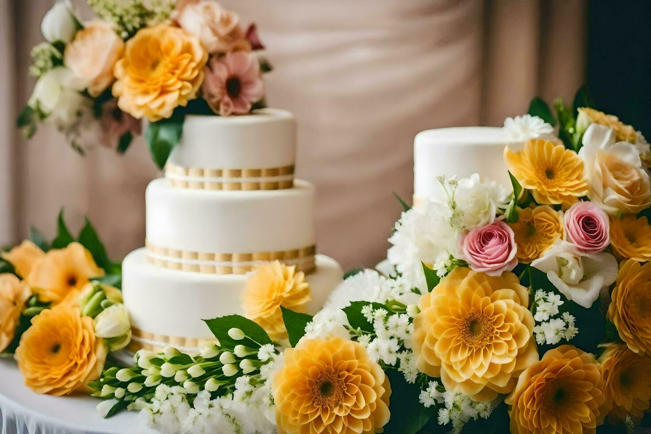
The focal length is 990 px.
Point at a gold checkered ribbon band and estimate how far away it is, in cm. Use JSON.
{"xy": [228, 259], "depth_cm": 115.6}
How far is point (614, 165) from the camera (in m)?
1.029
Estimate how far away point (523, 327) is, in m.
0.951
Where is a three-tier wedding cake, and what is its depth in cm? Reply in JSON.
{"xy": [222, 227], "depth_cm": 115.0}
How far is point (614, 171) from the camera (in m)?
1.026
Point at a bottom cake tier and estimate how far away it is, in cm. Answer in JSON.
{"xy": [195, 300], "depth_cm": 114.0}
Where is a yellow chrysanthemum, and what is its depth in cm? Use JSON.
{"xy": [476, 332], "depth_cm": 96.8}
